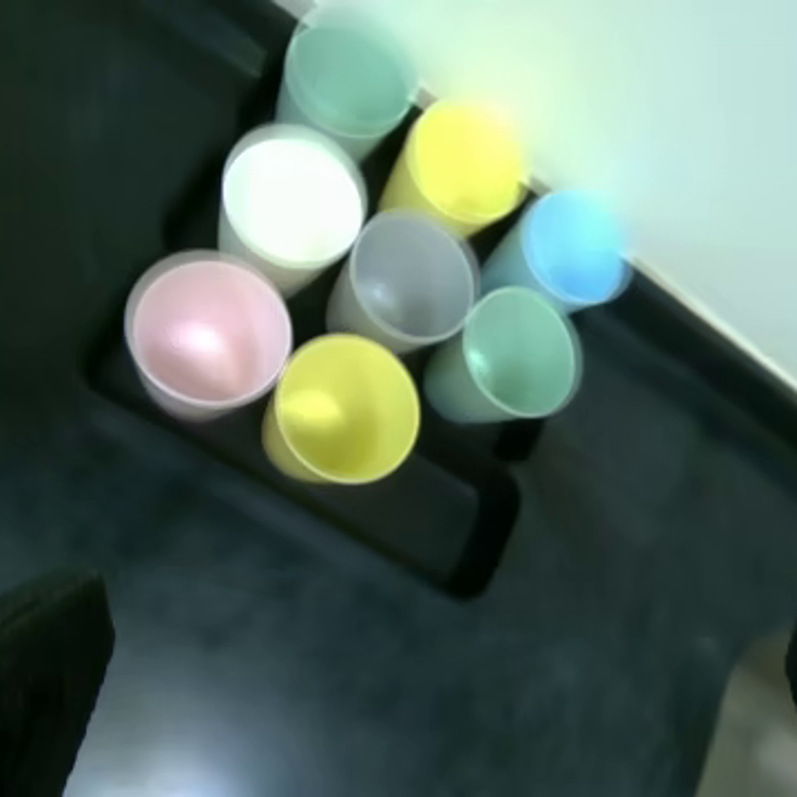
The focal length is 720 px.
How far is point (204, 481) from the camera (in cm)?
43.0
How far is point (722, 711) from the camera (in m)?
0.542
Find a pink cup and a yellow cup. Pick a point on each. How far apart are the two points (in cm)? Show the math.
Pink cup: pixel (209, 330), depth ≈ 39.2 cm
Yellow cup: pixel (342, 417), depth ≈ 42.2 cm
Offset in the image plane ≈ 8.5 cm
Depth offset = 42.2 − 39.2 = 3.0 cm
Straight-line distance = √(offset in the image plane² + depth offset²) = √(8.5² + 3.0²) = 9.0 cm
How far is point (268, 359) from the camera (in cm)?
38.1
